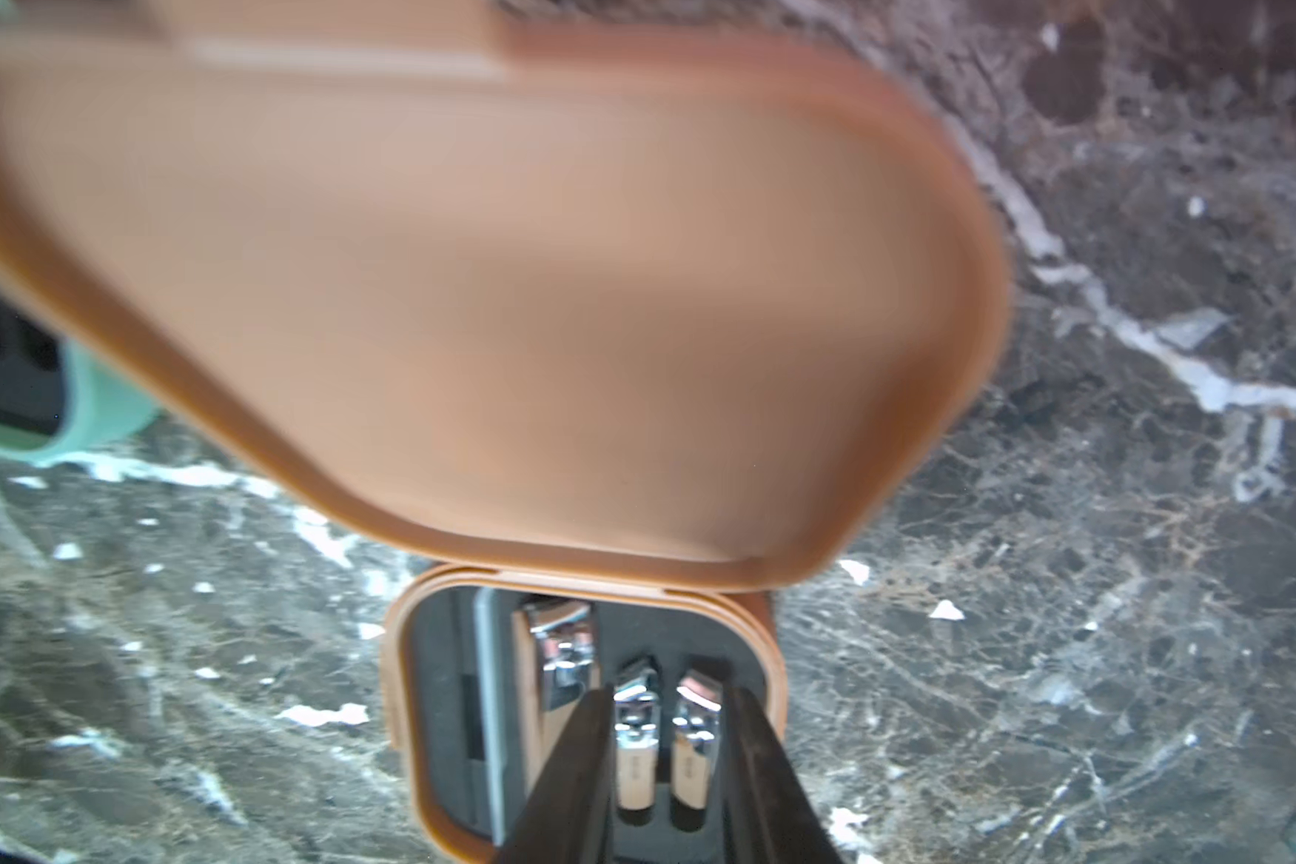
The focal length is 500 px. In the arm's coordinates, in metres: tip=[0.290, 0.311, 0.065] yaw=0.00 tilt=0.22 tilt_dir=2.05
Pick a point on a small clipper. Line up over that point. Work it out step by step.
Small clipper: at (636, 689)
Spot straight below the gripper: (678, 614)
Error right in the picture ≈ -0.012 m
Error up in the picture ≈ -0.024 m
Picture right, in the arm's axes = (cos(yaw), sin(yaw)) = (cos(0.00), sin(0.00)) = (1.000, 0.000)
Picture up, in the arm's axes = (-sin(yaw), cos(yaw)) = (0.000, 1.000)
Move = error right × picture right + error up × picture up = -0.012 × (1.000, 0.000) + (-0.024) × (0.000, 1.000) = (-0.012, -0.024) m
Goal = tip + move = (0.290, 0.311) + (-0.012, -0.024) = (0.278, 0.287) m
Length of the move = √((-0.012)² + (-0.024)²) = 0.027 m
Already lined up (within 0.02 m)? 0.027 ≥ 0.02, so no
